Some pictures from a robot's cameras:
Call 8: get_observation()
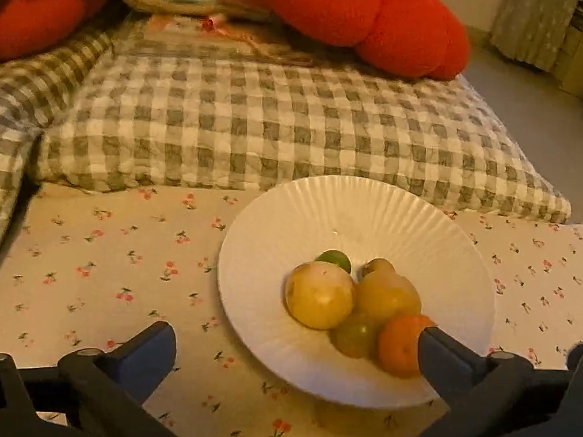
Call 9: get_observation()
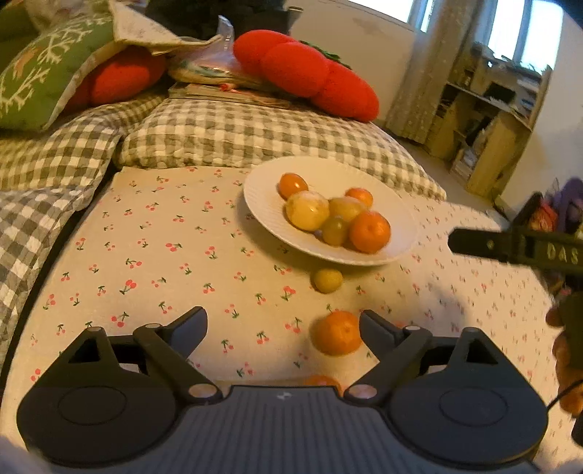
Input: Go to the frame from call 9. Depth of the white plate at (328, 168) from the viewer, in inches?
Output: 15.0
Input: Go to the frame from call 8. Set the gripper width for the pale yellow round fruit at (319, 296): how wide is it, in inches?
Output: 1.9
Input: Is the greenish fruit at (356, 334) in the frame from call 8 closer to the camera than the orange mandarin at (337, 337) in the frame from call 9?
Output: Nope.
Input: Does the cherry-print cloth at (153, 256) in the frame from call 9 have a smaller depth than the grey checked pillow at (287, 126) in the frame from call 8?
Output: Yep.
